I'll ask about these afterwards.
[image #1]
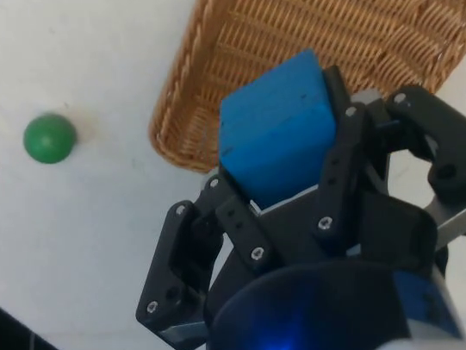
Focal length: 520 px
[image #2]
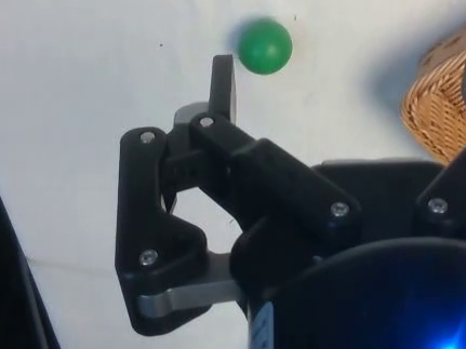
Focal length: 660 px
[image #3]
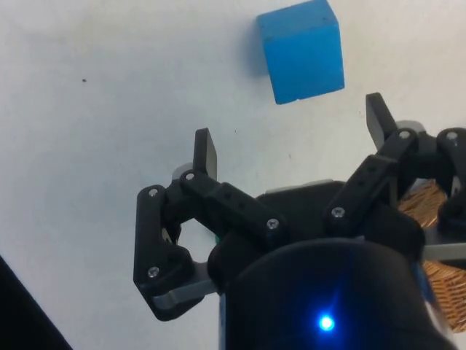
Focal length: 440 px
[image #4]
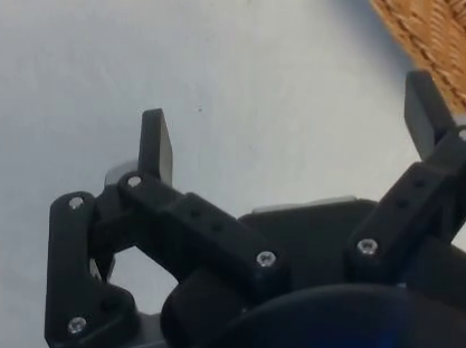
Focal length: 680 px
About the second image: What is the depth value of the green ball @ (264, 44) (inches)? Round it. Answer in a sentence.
It's 20 inches away.

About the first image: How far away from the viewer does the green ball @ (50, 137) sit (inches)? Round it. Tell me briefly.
18 inches or so.

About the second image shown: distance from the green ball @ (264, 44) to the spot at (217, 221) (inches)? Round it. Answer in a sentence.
They're about 10 inches apart.

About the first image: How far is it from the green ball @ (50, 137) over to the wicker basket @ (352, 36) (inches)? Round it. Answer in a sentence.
The distance is about 11 inches.

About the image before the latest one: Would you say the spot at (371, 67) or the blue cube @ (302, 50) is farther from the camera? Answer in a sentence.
I think the spot at (371, 67).

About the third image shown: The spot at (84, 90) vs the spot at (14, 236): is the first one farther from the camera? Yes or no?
No

